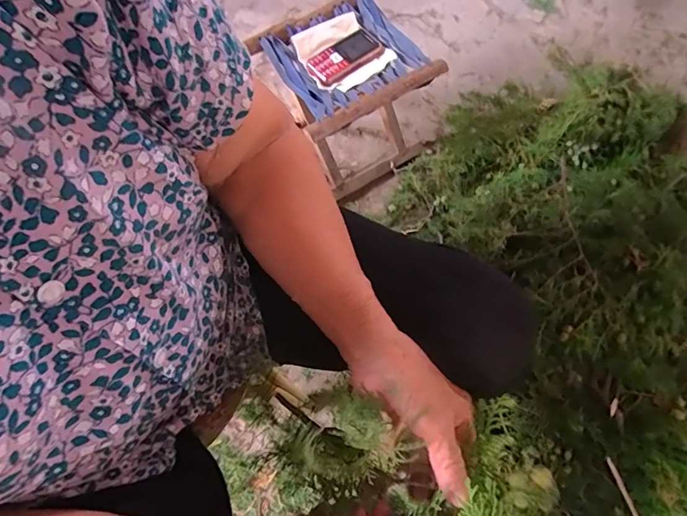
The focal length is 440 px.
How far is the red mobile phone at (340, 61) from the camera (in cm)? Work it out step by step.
Edges: (313, 76), (374, 39)
Physical size across the view: about 11.4 cm
Apparent size = sqrt((374 - 313)^2 + (76 - 39)^2) = 71 px
Distance = focal length * physical size / apparent size = 440 * 11.4 / 71 = 70.6 cm
